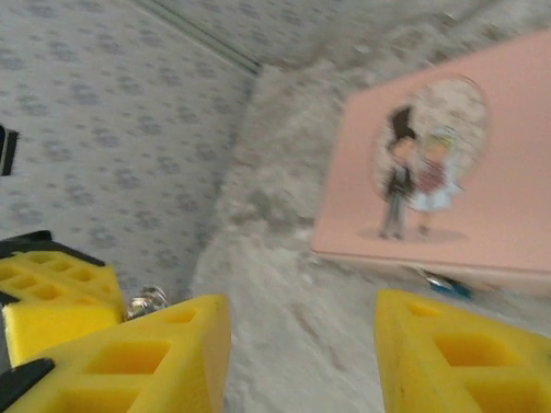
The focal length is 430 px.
Looking at this frame, how far are the fingertips from the pink box at [515, 217]? Tell me briefly. roughly 218 millimetres
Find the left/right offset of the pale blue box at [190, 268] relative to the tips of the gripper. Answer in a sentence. The camera can't see the pale blue box from here.
